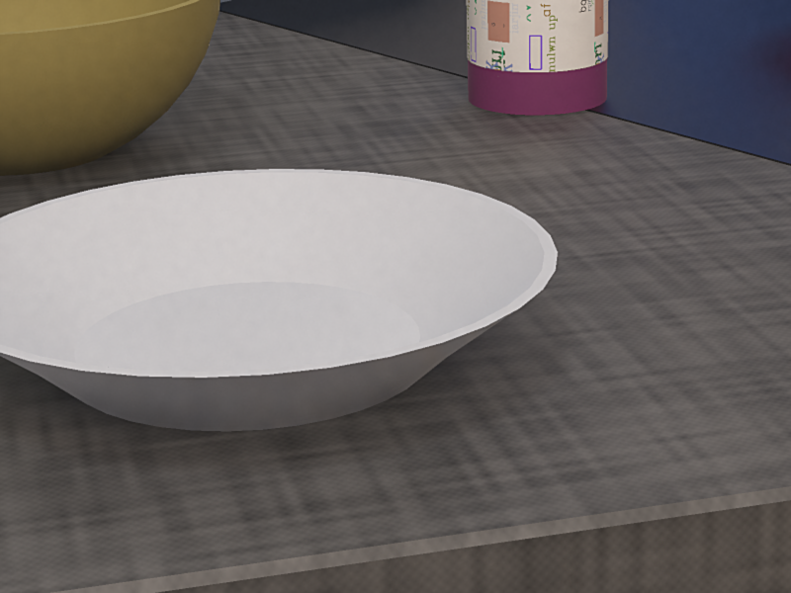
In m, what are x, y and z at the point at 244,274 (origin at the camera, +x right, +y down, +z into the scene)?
(-0.039, -0.006, 0.485)

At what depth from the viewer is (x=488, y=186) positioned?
22.48 inches

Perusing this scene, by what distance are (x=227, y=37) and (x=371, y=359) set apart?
0.427m

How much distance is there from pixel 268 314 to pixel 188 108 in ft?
0.742

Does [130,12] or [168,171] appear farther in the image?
[130,12]

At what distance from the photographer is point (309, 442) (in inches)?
15.71

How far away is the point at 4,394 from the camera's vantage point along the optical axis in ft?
1.404

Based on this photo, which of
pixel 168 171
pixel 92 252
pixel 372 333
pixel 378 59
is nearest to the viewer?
pixel 372 333

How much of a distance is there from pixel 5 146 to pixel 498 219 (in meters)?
0.180

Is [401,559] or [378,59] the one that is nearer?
[401,559]

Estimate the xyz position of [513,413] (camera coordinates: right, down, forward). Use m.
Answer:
(0.026, 0.025, 0.410)

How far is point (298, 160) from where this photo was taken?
1.979ft

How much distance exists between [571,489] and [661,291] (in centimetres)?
11.8

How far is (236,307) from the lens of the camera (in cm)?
46.6

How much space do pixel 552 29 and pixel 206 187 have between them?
0.181 m

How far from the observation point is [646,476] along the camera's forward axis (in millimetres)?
379

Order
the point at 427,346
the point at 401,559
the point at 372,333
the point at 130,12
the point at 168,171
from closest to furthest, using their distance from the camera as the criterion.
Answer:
the point at 401,559 → the point at 427,346 → the point at 372,333 → the point at 168,171 → the point at 130,12

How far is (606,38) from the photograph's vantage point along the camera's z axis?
654 mm

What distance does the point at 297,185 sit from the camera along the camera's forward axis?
1.642ft

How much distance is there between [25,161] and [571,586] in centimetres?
28.0

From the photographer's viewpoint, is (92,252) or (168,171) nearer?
(92,252)

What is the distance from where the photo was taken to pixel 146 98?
1.909 feet

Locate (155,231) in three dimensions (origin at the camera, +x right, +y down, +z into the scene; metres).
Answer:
(-0.062, -0.017, 0.489)
